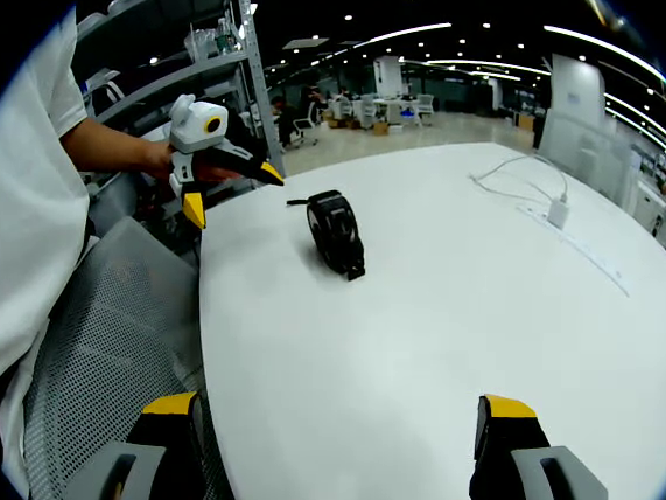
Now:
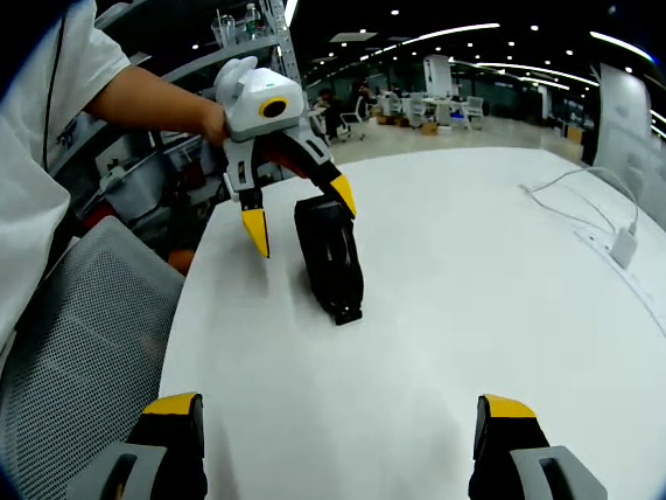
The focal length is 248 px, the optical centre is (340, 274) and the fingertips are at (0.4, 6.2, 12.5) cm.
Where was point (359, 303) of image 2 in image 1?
[362, 263]
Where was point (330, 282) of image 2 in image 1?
[339, 251]
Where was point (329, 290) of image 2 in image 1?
[339, 256]
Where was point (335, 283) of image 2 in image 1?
[342, 251]
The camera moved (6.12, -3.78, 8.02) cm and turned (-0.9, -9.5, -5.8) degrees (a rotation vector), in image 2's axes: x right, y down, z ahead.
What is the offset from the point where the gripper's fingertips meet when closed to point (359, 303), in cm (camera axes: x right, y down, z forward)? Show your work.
In image 1: (362, 263)
Lens distortion: small
Corrected for the turn = (362, 263) rotated by (0.9, 9.5, 5.8) degrees = (406, 263)
Disparity in x = 406 - 359 = 47 px
Pixels from centre = 406 - 340 = 66 px
Depth = (focal length * move right - pixels from centre * move ahead) / disparity = (248 * 6.12 - 66 * 8.02) / 47 = (1517.76 - 529.32) / 47 = 988.44 / 47 = 21.0 cm
Right of the camera = (x - centre x) * depth / focal length = (359 - 340) * 21.0 / 248 = 1.6 cm
Down from the camera = (y - centre y) * depth / focal length = (303 - 274) * 21.0 / 248 = 2.5 cm
From the fingertips = (right, down, depth) - fingertips = (1.6, 2.5, 21.0) - (0.4, 6.2, 12.5) = (1.2, -3.7, 8.5) cm
If I closed now, would that point be between the fingertips? no
